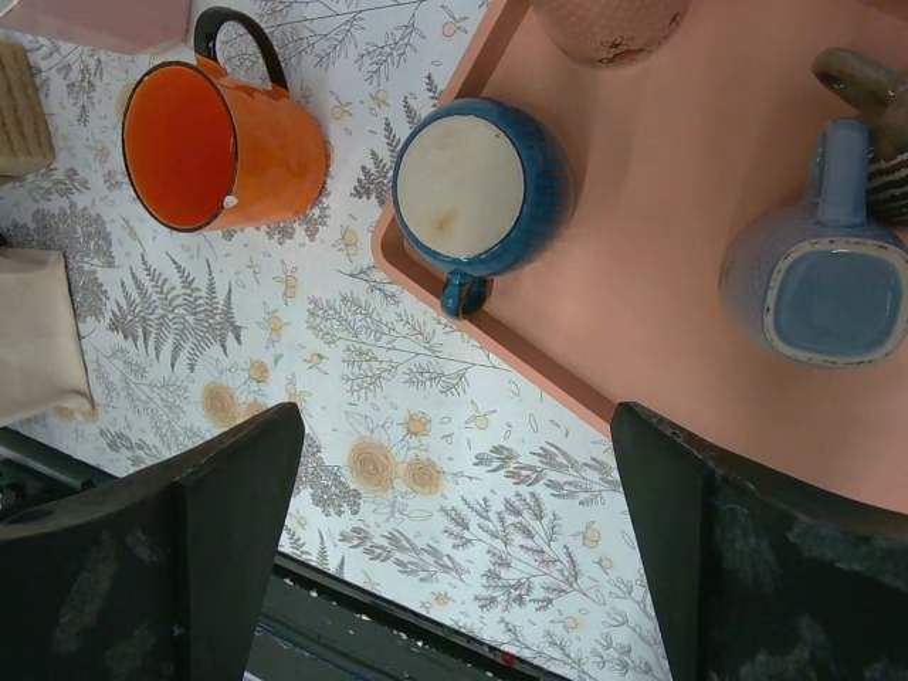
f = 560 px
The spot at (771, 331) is one hundred six millimetres above the tabletop.
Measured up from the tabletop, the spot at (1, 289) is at fifty-one millimetres.
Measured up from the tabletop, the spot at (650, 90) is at sixteen millimetres.
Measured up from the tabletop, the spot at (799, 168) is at sixteen millimetres.
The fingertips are one hundred ninety-one millimetres off the tabletop.
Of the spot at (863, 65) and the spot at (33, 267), the spot at (863, 65) is higher.
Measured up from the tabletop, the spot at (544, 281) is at fifteen millimetres.
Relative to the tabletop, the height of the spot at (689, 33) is sixteen millimetres.
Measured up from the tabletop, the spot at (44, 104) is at zero millimetres.
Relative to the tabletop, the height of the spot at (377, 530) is zero millimetres.
